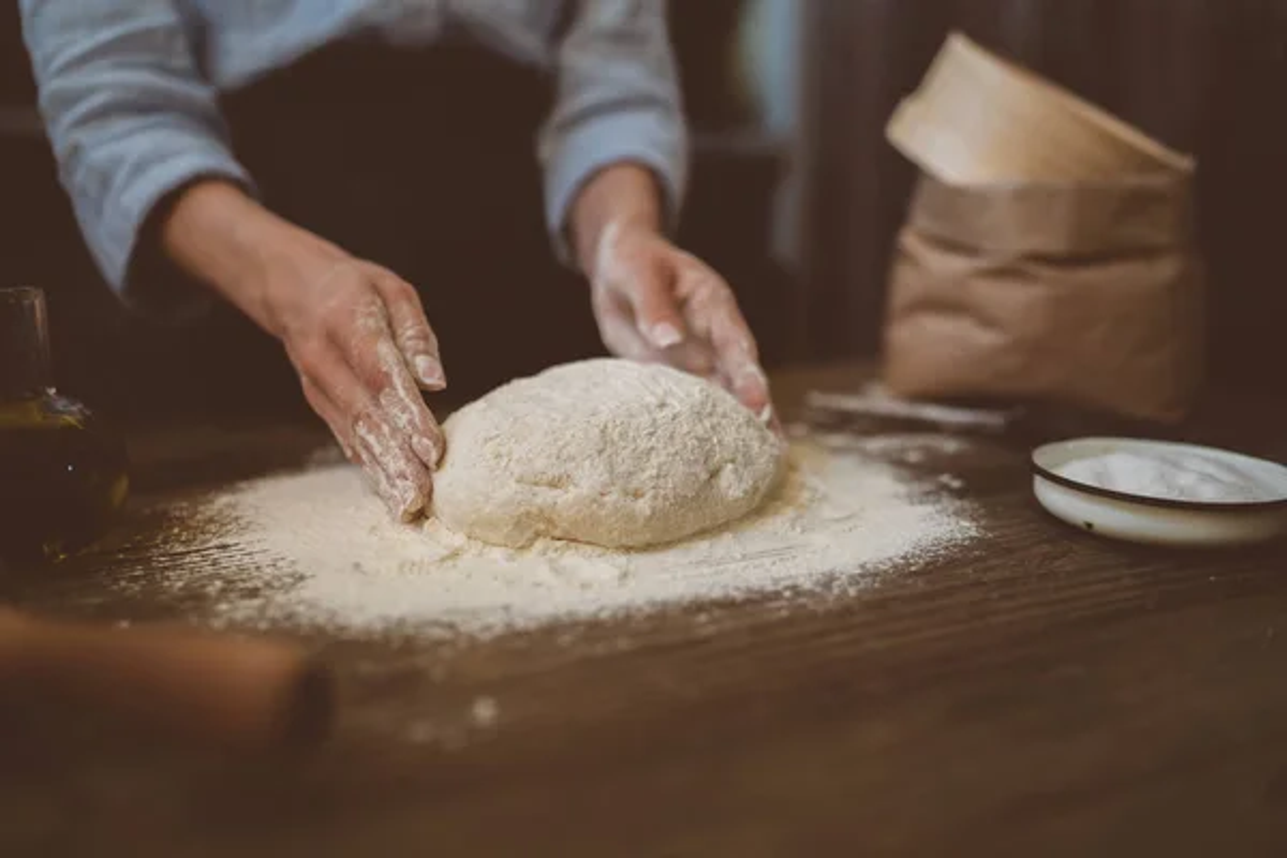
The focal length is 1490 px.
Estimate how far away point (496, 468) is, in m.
0.854
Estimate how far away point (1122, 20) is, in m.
1.358
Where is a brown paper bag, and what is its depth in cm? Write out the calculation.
Position in the image: (1049, 297)
Opposite edges: (891, 294), (1202, 301)
Size in pixels = √((1202 - 891)² + (301 - 294)²) = 311 px
Actual size ≈ 22.8 cm
Depth = focal length · actual size / size in pixels = 1490 · 22.8 / 311 = 109.2 cm
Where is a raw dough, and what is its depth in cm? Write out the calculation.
Position in the image: (601, 457)
Opposite edges: (438, 470), (777, 449)
Size in pixels = √((777 - 438)² + (470 - 449)²) = 340 px
Actual size ≈ 19.7 cm
Depth = focal length · actual size / size in pixels = 1490 · 19.7 / 340 = 86.3 cm
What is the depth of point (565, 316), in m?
1.344
